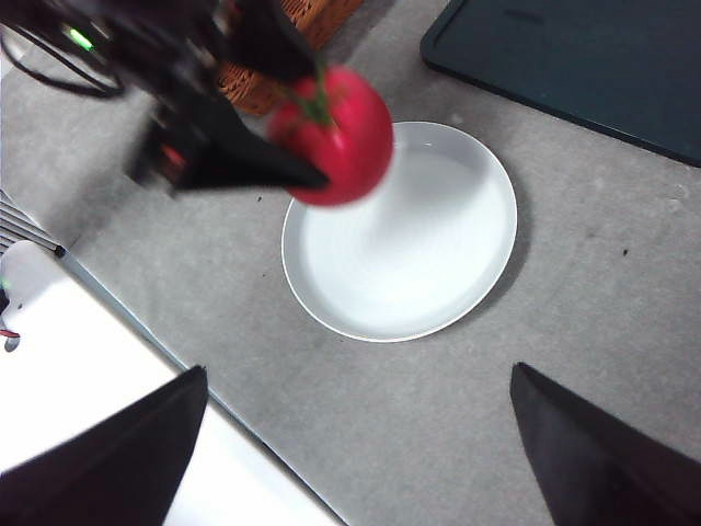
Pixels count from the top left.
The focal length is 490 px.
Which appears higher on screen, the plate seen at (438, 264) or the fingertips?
The plate seen at (438, 264)
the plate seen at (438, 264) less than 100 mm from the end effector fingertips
No
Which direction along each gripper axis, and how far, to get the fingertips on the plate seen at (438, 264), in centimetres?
Right 5.9 cm, down 6.4 cm and forward 24.0 cm
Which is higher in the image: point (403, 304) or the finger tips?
Point (403, 304)
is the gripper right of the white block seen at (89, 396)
Yes
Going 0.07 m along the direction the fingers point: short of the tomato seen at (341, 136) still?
Yes
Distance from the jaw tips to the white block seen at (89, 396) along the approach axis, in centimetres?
25.7 cm
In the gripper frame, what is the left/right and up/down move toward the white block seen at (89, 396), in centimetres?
Left 23.5 cm and down 19.3 cm
